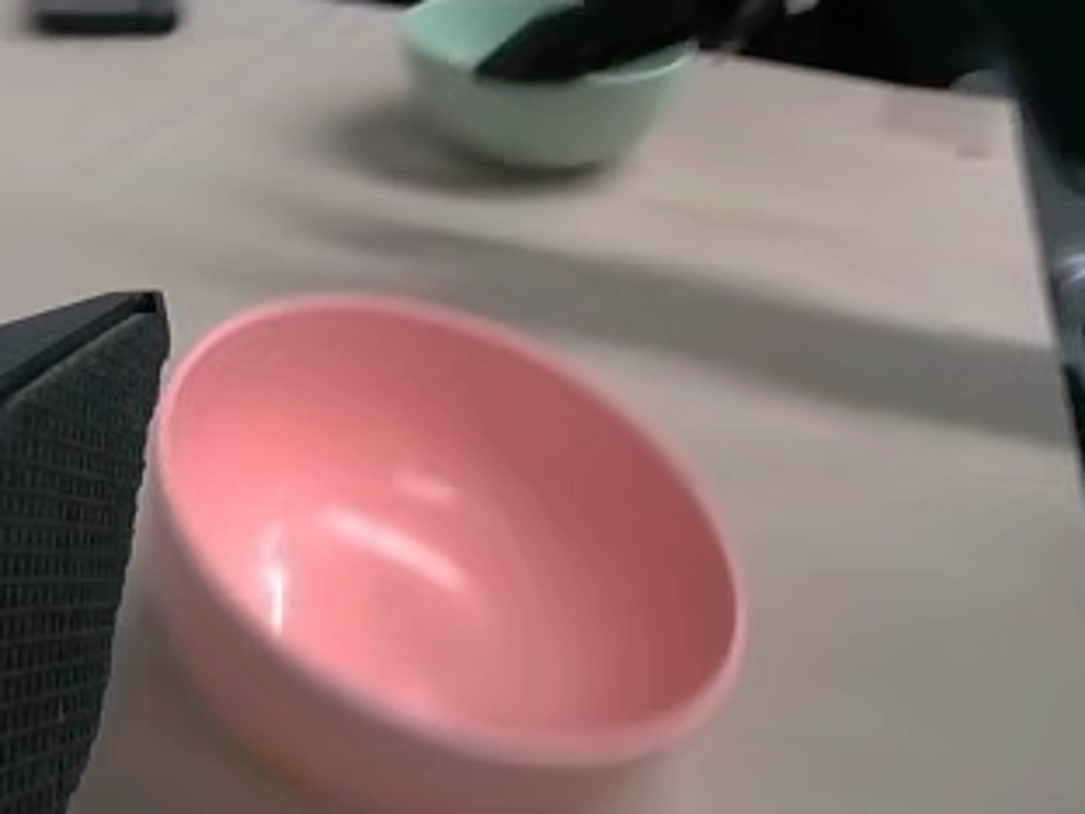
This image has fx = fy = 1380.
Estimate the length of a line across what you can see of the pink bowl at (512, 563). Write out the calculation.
True size ≈ 12.7 cm
Edge pixels: (154, 553), (731, 570)
Apparent size = √((731 - 154)² + (570 - 553)²) = 577 px
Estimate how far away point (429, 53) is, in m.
0.579
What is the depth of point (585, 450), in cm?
35.0
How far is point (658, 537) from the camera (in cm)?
32.9
